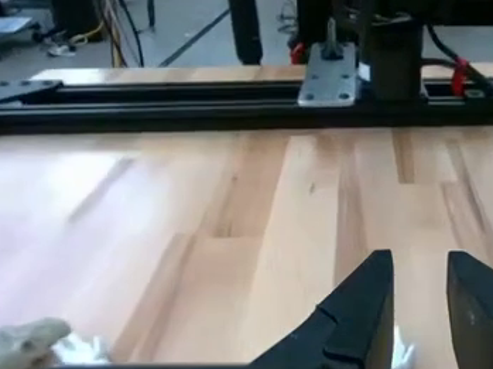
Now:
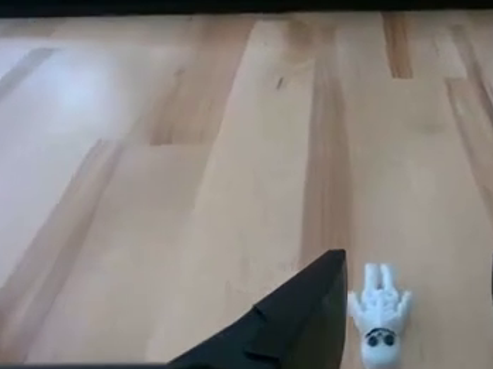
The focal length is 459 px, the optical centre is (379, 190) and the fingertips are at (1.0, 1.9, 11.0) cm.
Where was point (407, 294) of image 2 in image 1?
[411, 347]
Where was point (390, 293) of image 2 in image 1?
[399, 345]
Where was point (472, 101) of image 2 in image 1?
[462, 202]
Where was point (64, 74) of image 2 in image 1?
[143, 179]
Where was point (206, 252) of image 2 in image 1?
[264, 320]
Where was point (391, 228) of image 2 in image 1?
[400, 300]
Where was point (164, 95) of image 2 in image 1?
[222, 197]
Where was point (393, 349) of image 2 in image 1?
out of view
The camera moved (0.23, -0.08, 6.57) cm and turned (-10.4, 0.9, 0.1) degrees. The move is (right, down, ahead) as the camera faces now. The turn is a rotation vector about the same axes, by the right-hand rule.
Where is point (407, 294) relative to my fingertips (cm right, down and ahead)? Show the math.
Same point in image 1: (411, 347)
Lens distortion: small
With the camera's turn undone = (411, 347) rotated by (10.4, -0.9, -0.1) degrees = (403, 258)
Disparity in y = 258 - 294 = -36 px
Pixels from centre = 258 - 190 = 68 px
Depth = (focal length * move down - pixels from centre * move ahead) / disparity = (459 * (-0.08) - 68 * 6.57) / (-36) = (-36.72 - 446.76) / (-36) = -483.48 / (-36) = 13.4 cm
Right of the camera = (x - centre x) * depth / focal length = (407 - 379) * 13.4 / 459 = 0.8 cm
Down from the camera = (y - centre y) * depth / focal length = (294 - 190) * 13.4 / 459 = 3.0 cm
Offset = (right, down, depth) - fingertips = (0.8, 3.0, 13.4) - (1.0, 1.9, 11.0) = (-0.2, 1.1, 2.4) cm
Would closing now pinch that exact spot? no
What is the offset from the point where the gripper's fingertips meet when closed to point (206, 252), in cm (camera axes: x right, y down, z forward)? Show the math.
Same point in image 1: (264, 320)
Lens distortion: small
With the camera's turn undone = (264, 320) rotated by (10.4, -0.9, -0.1) degrees = (260, 234)
Disparity in x = 260 - 206 = 54 px
Pixels from centre = 260 - 379 = -119 px
Depth = (focal length * move right - pixels from centre * move ahead) / disparity = (459 * 0.23 - (-119) * 6.57) / 54 = (105.57 - (-781.83)) / 54 = 887.4 / 54 = 16.4 cm
Right of the camera = (x - centre x) * depth / focal length = (206 - 379) * 16.4 / 459 = -6.2 cm
Down from the camera = (y - centre y) * depth / focal length = (252 - 190) * 16.4 / 459 = 2.2 cm
Offset = (right, down, depth) - fingertips = (-6.2, 2.2, 16.4) - (1.0, 1.9, 11.0) = (-7.2, 0.3, 5.4) cm
Would closing now pinch that exact spot? no
